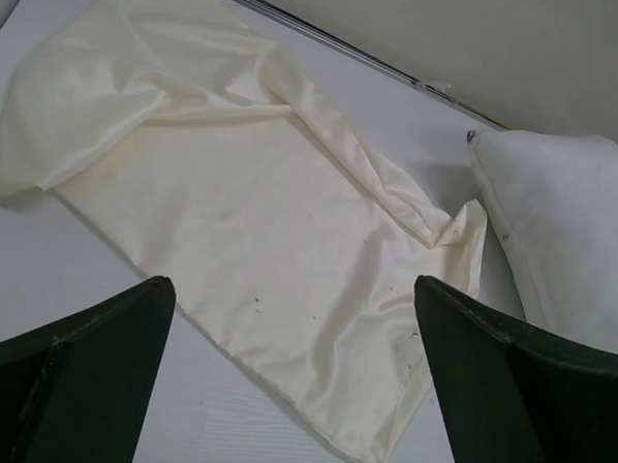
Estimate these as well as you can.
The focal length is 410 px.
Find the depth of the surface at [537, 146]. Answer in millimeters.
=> 583 mm
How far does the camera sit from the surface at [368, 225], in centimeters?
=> 58.6 cm
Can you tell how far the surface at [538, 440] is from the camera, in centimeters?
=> 7.1 cm
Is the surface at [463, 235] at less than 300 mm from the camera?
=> no
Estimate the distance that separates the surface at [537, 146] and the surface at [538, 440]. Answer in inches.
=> 24.0 in
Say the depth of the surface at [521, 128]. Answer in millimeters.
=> 858 mm
